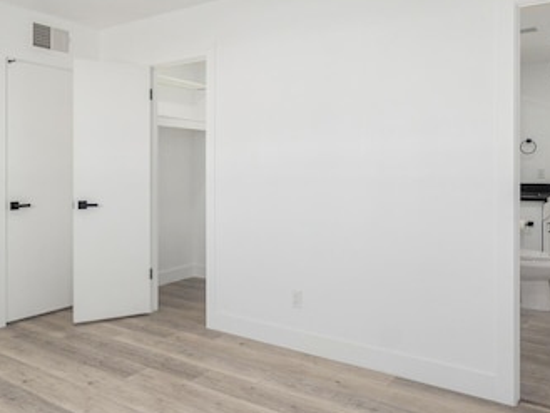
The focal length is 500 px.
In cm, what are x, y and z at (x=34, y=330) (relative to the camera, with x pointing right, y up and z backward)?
(-192, -98, -383)

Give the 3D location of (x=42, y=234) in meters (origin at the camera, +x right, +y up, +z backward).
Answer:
(-2.02, -0.25, -4.14)

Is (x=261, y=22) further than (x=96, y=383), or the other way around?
(x=261, y=22)

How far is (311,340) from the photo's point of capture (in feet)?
11.5

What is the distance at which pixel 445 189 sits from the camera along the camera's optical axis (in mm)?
3026

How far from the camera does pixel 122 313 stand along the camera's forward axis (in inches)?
165

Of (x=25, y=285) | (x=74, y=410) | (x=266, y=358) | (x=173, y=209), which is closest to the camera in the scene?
(x=74, y=410)

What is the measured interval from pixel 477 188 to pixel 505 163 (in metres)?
0.20

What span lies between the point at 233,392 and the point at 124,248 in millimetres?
1792

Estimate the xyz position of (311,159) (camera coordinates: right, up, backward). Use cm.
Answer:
(24, 33, -346)

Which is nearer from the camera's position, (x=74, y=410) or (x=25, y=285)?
(x=74, y=410)

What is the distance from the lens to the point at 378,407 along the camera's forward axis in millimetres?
2788

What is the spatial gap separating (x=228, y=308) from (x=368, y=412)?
1.49m

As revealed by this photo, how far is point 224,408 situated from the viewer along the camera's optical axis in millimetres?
2689

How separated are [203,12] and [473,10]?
6.63ft

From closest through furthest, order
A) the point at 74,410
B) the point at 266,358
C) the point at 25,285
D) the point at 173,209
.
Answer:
1. the point at 74,410
2. the point at 266,358
3. the point at 25,285
4. the point at 173,209

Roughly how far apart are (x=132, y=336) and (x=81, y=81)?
6.89 ft

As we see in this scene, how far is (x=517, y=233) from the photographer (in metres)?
2.86

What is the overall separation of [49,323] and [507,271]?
337cm

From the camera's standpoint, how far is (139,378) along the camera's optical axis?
3.01 meters

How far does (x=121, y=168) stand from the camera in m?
4.12

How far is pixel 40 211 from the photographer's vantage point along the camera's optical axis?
4107 millimetres
